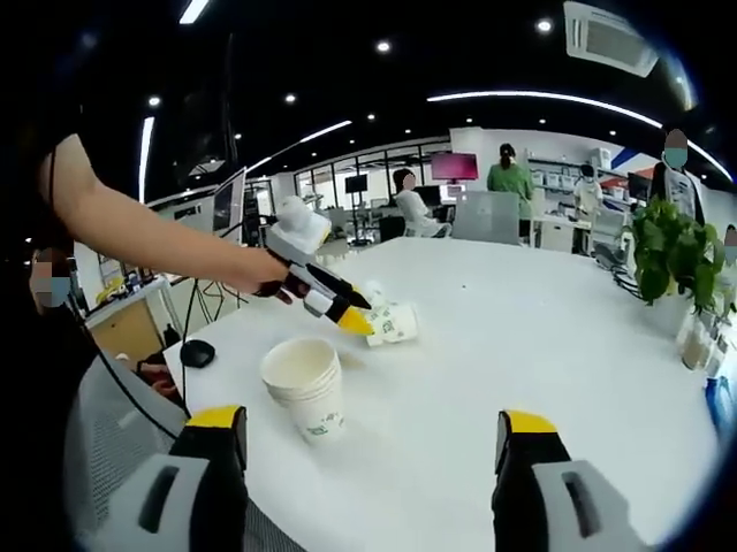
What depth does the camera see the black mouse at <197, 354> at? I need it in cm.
38.1 centimeters
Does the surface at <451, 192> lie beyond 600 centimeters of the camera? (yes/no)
No
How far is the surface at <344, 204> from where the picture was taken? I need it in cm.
530.1 centimeters
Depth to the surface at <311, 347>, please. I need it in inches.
9.2 inches
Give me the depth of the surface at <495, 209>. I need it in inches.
54.1 inches
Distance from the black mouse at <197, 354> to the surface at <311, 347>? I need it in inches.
12.8 inches
